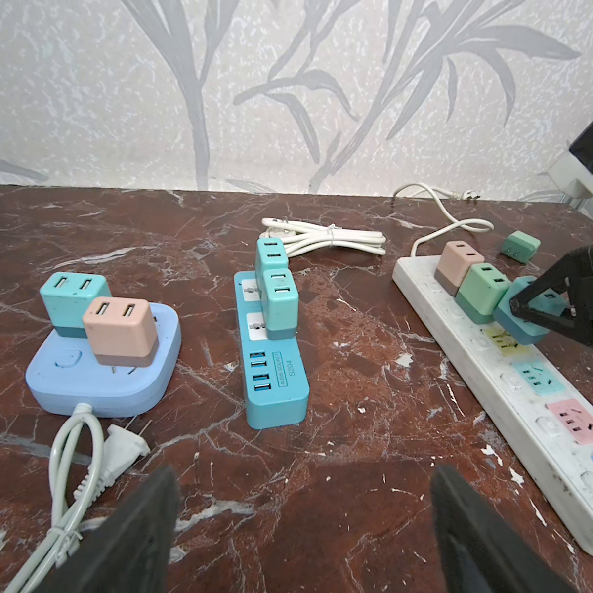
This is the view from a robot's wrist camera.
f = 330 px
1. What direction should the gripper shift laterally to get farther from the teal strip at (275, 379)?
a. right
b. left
a
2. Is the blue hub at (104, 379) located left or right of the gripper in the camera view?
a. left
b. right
a
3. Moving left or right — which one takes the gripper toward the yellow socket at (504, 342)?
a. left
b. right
b
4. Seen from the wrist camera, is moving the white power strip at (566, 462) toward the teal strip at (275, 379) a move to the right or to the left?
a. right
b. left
b
